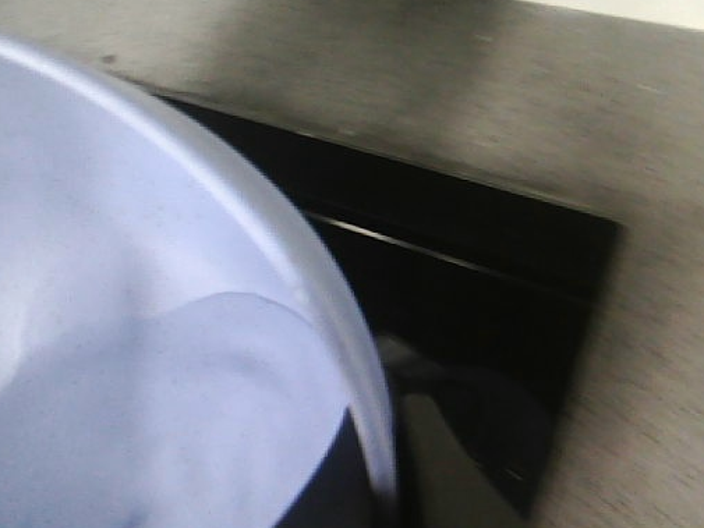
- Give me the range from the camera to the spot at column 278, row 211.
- 4.2 in
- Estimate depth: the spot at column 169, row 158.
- 4.7 in
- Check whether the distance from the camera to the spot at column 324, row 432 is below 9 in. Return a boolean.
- True
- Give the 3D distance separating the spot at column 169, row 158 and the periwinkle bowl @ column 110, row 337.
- 2.1 in
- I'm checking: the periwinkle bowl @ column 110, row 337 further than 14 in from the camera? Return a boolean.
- False
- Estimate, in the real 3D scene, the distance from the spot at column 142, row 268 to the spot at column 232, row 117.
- 11.0 in
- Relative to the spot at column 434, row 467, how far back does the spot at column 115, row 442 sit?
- 2.6 in
